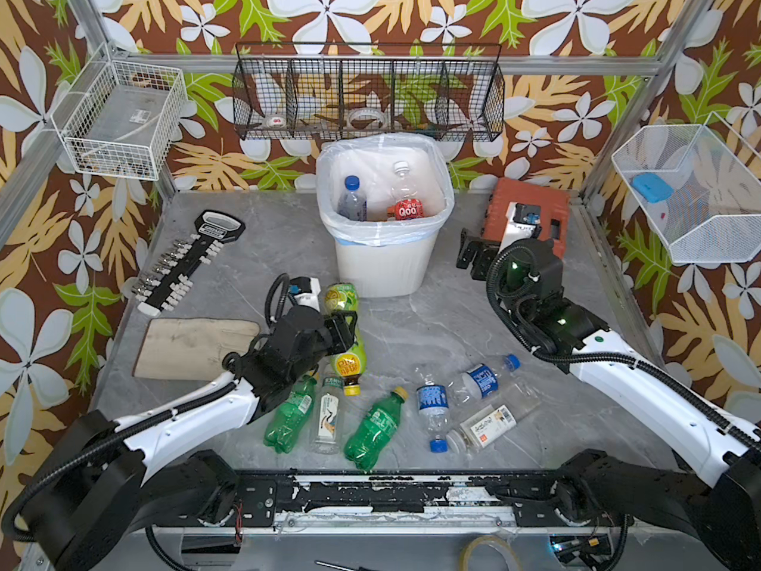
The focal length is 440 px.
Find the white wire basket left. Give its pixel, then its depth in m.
(118, 119), 0.865 m
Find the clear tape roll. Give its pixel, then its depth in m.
(364, 116), 0.997 m
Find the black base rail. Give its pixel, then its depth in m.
(278, 500), 0.763 m
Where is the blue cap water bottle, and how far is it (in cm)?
(481, 381), 84.3 cm
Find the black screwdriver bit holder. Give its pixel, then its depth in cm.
(157, 292), 101.4 cm
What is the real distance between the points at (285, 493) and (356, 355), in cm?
26.8
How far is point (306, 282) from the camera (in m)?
0.766
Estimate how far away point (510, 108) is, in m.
1.042
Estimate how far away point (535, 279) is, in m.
0.563
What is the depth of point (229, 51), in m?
0.940
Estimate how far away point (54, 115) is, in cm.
77.2
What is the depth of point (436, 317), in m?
0.987
